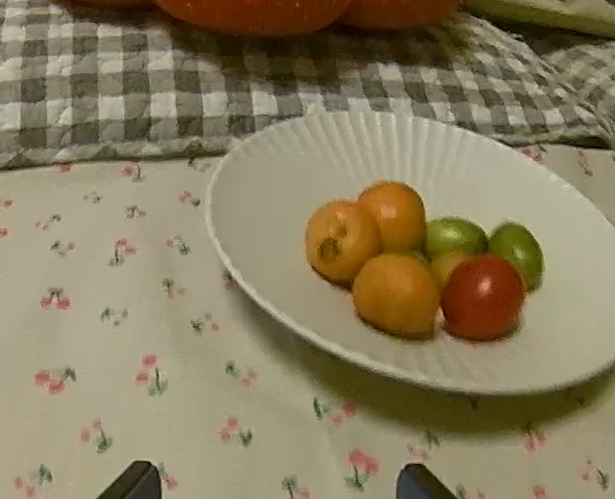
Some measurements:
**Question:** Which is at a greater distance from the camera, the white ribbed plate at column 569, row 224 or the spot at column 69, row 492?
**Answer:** Farther: the white ribbed plate at column 569, row 224

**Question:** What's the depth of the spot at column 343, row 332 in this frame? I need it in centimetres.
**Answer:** Roughly 25.2 cm from the viewpoint.

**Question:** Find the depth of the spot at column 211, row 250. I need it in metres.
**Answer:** 0.324 m.

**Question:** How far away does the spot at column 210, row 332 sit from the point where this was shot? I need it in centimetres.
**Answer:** Its depth is about 27.7 cm.

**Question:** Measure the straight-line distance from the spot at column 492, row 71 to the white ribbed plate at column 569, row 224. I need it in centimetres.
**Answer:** The distance is about 18.2 cm.

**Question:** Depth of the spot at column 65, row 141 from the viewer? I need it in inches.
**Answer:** 13.9 in from the camera.

